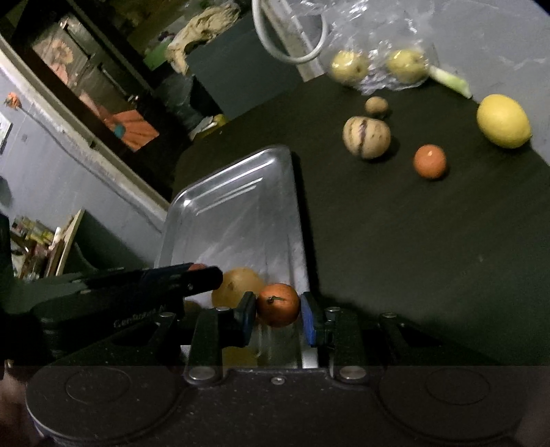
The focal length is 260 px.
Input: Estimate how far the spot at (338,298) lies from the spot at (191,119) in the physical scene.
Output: Approximately 1659 mm.
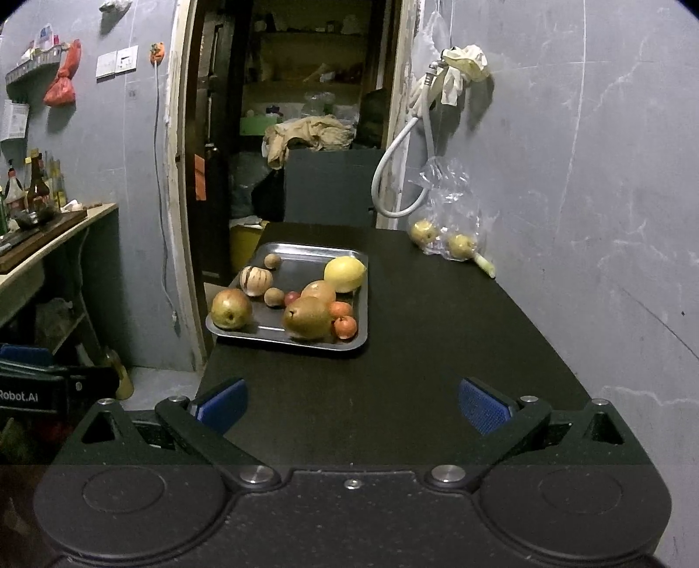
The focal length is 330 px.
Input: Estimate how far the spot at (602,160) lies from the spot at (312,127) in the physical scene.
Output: Approximately 1510 mm.
